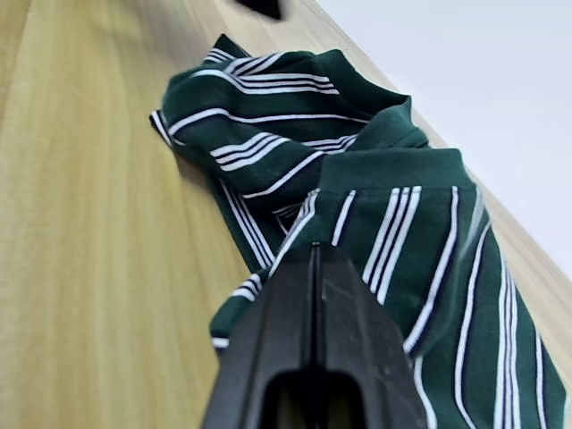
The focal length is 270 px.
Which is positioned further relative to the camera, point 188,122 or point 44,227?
point 188,122

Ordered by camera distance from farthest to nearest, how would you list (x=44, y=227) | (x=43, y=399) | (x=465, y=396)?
(x=465, y=396)
(x=44, y=227)
(x=43, y=399)

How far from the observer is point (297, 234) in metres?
0.108

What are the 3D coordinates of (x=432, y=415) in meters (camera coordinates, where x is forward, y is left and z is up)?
(0.110, -0.057, -0.075)

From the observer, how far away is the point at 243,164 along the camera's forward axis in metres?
0.124

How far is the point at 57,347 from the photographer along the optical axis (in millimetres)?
68

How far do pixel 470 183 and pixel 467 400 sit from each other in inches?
3.73

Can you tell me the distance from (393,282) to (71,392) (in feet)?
0.344

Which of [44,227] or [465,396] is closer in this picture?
[44,227]

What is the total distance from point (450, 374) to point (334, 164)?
0.338 ft

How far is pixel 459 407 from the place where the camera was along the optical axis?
11.6cm

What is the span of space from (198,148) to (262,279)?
0.068 metres

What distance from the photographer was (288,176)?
0.123m

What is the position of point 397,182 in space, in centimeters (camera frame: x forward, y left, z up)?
(11.3, -4.4, 2.0)

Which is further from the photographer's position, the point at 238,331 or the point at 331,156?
the point at 331,156

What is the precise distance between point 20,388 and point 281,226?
98mm

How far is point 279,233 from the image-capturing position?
12.9 centimetres

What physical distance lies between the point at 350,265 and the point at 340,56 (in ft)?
0.468

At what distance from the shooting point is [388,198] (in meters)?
0.111

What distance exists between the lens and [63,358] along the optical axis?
0.067 meters

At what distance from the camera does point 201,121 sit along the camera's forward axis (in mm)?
126

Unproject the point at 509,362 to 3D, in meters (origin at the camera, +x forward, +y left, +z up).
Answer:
(0.140, -0.113, -0.069)

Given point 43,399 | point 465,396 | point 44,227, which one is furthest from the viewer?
point 465,396
